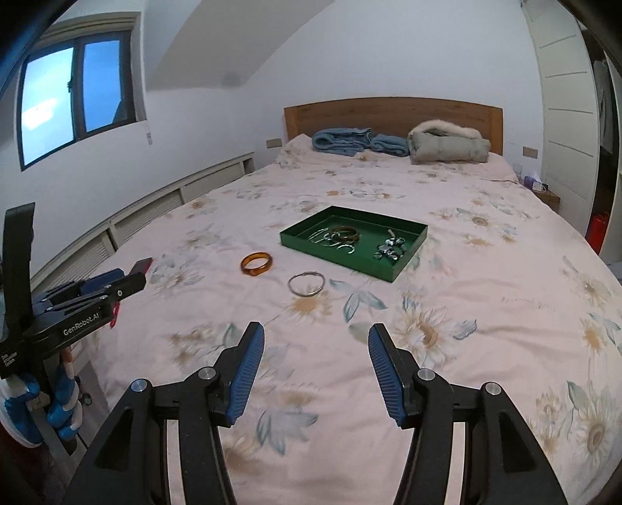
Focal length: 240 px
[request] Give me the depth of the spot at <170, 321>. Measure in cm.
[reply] 41.1
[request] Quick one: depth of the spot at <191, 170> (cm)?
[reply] 157.5
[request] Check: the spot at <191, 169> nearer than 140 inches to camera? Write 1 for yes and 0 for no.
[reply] 1
